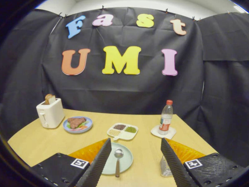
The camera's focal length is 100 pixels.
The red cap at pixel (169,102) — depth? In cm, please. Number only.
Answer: 47.2
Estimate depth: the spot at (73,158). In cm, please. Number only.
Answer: 6.9
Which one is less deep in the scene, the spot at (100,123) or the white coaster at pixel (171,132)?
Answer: white coaster at pixel (171,132)
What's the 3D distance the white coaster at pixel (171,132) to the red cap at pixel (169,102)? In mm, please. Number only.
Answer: 213
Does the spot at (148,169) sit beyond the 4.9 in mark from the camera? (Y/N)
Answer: Y
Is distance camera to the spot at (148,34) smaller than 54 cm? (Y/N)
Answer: N
